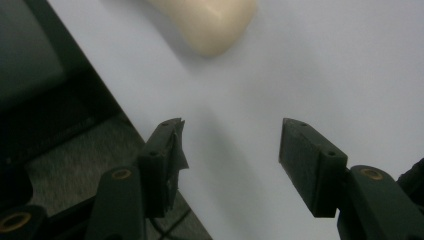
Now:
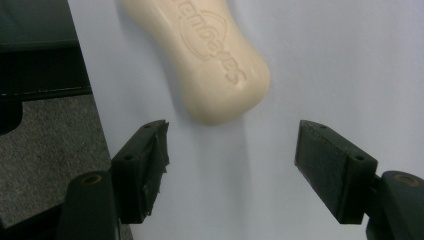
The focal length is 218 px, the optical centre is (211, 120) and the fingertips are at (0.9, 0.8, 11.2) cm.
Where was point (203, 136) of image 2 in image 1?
[207, 75]
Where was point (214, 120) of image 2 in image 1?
[213, 49]
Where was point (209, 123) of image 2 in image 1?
[209, 56]
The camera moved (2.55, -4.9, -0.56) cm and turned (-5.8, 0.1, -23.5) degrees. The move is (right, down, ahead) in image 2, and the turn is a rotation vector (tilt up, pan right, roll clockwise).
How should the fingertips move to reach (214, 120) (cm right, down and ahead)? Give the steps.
In image 1: (213, 49)
Lens distortion: small
With the camera's turn undone = (213, 49) rotated by (5.8, -0.1, 23.5) degrees = (246, 31)
Disparity in y = 31 − 120 = -89 px
Pixels from centre = 31 − 120 = -89 px
Depth = (focal length × move down − pixels from centre × move ahead) / disparity = (218 × (-4.9) − (-89) × (-0.56)) / (-89) = (-1068.2 − 49.84) / (-89) = -1118.04 / (-89) = 12.6 cm
Right of the camera = (x − centre x) × depth / focal length = (214 − 211) × 12.6 / 218 = 0.2 cm
Down from the camera = (y − centre y) × depth / focal length = (120 − 120) × 12.6 / 218 = 0.0 cm
Offset = (right, down, depth) − fingertips = (0.2, 0.0, 12.6) − (0.9, 0.8, 11.2) = (-0.7, -0.8, 1.4) cm
If I closed now, would that point be between the fingertips? no
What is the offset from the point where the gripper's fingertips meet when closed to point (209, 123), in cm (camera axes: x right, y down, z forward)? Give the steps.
In image 1: (209, 56)
Lens distortion: small
With the camera's turn undone = (209, 56) rotated by (5.8, -0.1, 23.5) degrees = (240, 36)
Disparity in y = 36 − 123 = -87 px
Pixels from centre = 36 − 120 = -84 px
Depth = (focal length × move down − pixels from centre × move ahead) / disparity = (218 × (-4.9) − (-84) × (-0.56)) / (-87) = (-1068.2 − 47.04) / (-87) = -1115.24 / (-87) = 12.8 cm
Right of the camera = (x − centre x) × depth / focal length = (209 − 211) × 12.8 / 218 = -0.1 cm
Down from the camera = (y − centre y) × depth / focal length = (123 − 120) × 12.8 / 218 = 0.2 cm
Offset = (right, down, depth) − fingertips = (-0.1, 0.2, 12.8) − (0.9, 0.8, 11.2) = (-1.0, -0.6, 1.6) cm
If I closed now, would that point be between the fingertips? no
